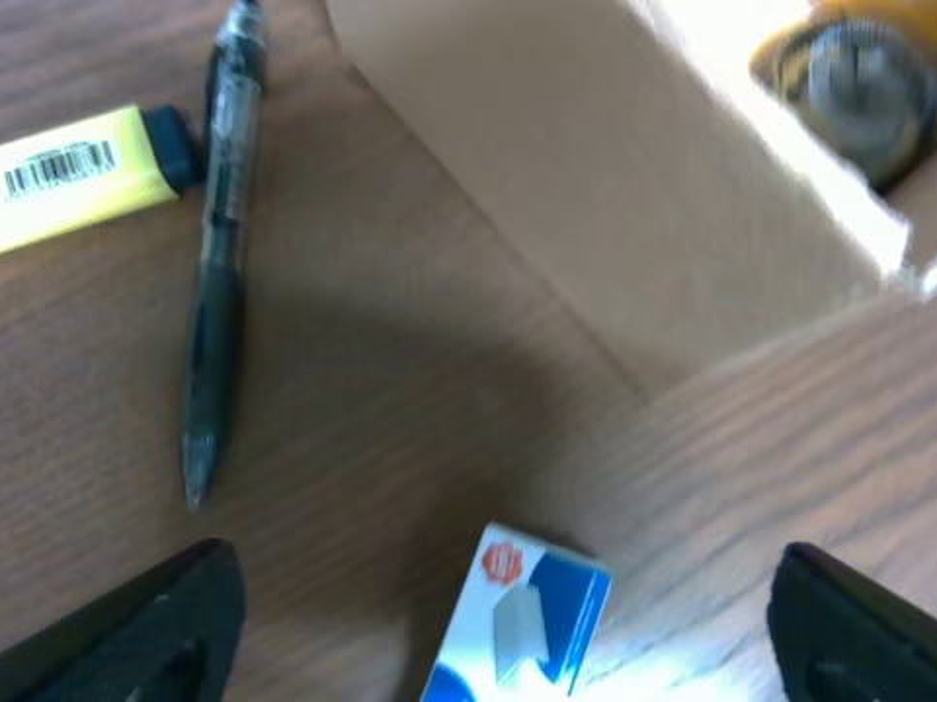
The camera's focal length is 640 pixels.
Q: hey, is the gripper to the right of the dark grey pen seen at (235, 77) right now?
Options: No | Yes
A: Yes
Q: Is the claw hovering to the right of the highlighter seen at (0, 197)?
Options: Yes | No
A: Yes
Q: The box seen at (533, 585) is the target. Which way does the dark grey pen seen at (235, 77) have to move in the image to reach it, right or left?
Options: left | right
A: right
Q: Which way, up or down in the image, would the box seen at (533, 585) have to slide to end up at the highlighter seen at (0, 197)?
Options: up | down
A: up
